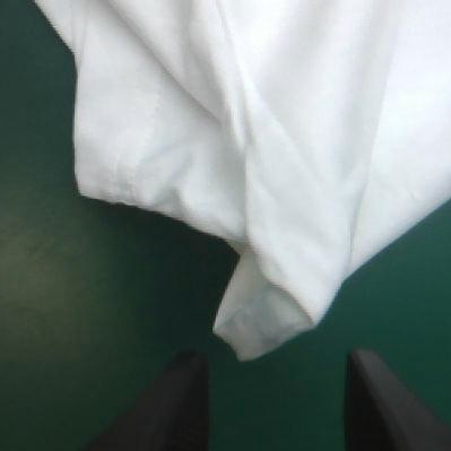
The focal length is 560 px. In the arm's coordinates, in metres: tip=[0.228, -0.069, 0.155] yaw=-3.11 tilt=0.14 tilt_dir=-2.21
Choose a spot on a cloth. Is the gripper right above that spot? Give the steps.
Cloth: pixel (298, 129)
Going straight down, the gripper lands at: (271, 332)
Offset right in the picture ≈ 0.009 m
Offset up in the picture ≈ 0.053 m
Picture right, in the arm's axes = (cos(yaw), sin(yaw)) = (cos(-3.11), sin(-3.11)) = (-1.000, -0.032)
Picture up, in the arm's axes = (-sin(yaw), cos(yaw)) = (0.032, -1.000)
Move = offset right · picture right + offset up · picture up = 0.009 · (-1.000, -0.032) + 0.053 · (0.032, -1.000) = (-0.007, -0.053) m
Goal = tip + move = (0.228, -0.069) + (-0.007, -0.053) = (0.221, -0.122) m
Distance to move = √((-0.007)² + (-0.053)²) = 0.053 m
Lined up (within 0.02 m)? 0.053 ≥ 0.02, so no
